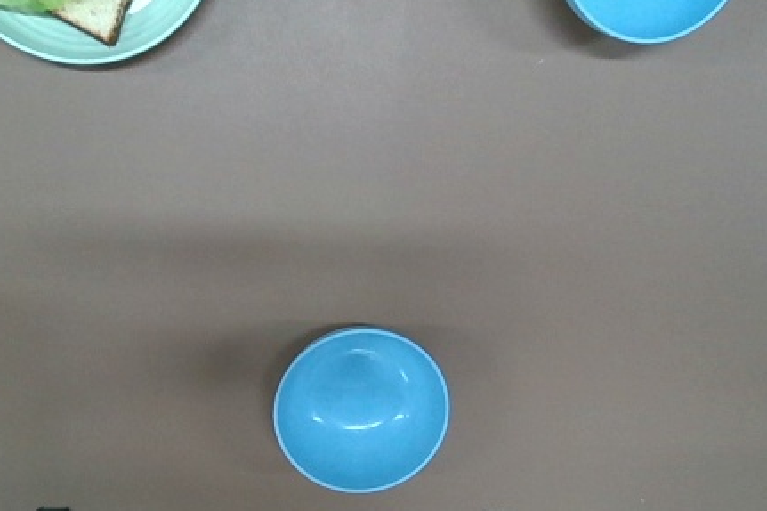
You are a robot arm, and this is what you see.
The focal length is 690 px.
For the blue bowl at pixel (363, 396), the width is 13.6 centimeters.
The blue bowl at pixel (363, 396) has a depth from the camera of 56.5 centimeters.
